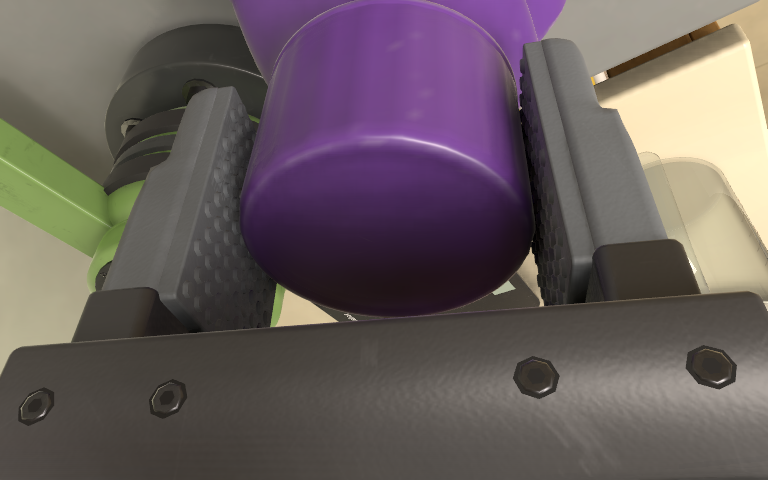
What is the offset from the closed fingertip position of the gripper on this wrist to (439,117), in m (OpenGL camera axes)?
(0.008, -0.004, 0.037)

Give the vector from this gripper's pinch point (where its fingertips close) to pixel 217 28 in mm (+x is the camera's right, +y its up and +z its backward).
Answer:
(-114, 119, -258)

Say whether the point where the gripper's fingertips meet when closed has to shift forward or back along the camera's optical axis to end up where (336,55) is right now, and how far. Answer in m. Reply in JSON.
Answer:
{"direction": "back", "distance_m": 0.026}

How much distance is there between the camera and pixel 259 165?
0.098 meters

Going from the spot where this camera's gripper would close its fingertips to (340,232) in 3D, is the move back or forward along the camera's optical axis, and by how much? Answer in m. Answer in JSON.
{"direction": "back", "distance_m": 0.022}

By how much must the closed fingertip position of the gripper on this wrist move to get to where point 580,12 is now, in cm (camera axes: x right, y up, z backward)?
(12.8, 12.5, -24.5)

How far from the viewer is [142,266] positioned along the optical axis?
0.091 meters

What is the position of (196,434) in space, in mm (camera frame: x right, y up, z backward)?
(-21, -22, -65)

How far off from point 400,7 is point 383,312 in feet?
0.211

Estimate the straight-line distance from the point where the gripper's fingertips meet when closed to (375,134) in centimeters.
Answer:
4.1

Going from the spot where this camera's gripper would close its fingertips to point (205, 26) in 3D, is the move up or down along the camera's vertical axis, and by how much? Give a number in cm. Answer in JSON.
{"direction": "up", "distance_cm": 12.1}

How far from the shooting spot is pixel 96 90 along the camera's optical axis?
0.441 metres

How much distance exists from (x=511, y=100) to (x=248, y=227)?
57mm

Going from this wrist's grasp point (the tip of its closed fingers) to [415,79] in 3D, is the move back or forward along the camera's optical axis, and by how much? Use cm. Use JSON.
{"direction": "back", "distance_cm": 3.3}

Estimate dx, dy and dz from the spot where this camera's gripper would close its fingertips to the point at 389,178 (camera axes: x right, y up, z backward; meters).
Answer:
(0.000, -0.014, 0.034)

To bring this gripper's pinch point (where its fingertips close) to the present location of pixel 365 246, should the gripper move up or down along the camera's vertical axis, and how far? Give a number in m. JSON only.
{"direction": "down", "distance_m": 0.025}

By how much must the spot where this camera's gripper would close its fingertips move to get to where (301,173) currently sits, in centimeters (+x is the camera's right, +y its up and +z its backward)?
(-1.5, -1.3, 3.4)

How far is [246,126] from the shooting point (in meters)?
0.123

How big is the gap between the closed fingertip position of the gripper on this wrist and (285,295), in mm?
556

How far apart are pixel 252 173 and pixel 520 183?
0.047 metres
